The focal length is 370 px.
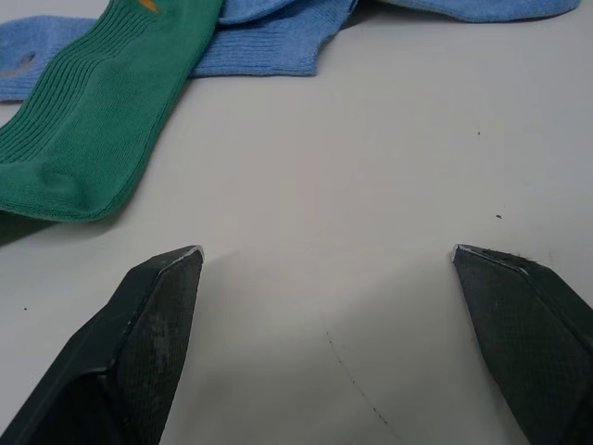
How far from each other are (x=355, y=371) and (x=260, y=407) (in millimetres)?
24

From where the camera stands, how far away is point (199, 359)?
0.312 feet

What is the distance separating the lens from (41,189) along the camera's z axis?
11.8 centimetres

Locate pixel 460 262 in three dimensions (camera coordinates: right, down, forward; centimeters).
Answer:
(4.4, 1.1, 9.8)

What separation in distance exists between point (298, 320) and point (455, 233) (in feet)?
0.175

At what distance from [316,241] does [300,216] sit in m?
0.011

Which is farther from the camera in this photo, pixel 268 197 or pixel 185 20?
pixel 185 20

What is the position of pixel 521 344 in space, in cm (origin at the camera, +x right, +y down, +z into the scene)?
(4.4, 2.4, 7.1)

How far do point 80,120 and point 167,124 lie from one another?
39 millimetres

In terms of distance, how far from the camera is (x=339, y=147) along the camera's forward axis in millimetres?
136

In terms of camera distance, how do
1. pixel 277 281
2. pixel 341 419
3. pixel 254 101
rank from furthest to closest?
pixel 254 101
pixel 277 281
pixel 341 419

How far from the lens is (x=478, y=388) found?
84 mm

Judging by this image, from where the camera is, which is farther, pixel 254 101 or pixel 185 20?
pixel 185 20

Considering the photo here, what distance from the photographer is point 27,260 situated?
0.117m

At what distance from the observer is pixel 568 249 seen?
102mm

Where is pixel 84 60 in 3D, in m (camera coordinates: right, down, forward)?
(-0.106, -0.080, 0.182)

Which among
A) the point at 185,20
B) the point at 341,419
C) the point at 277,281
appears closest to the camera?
the point at 341,419

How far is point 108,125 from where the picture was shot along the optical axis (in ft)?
0.509

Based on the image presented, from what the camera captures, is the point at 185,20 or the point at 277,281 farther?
the point at 185,20

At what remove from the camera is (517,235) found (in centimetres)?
10.6

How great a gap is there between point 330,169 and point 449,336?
66 millimetres

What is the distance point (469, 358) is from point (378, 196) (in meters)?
0.055

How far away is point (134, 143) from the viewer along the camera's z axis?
0.148 metres
